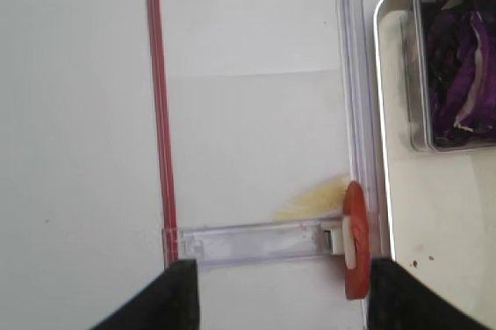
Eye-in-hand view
**Question:** lateral offset of the red strip at (x=154, y=19) from the gripper fingers?
(A) left 10.5 cm (B) right 10.5 cm
**Answer:** A

**Question:** vertical gripper-frame offset to the red strip at (x=154, y=19)?
(A) up 7.1 cm (B) down 7.1 cm
**Answer:** A

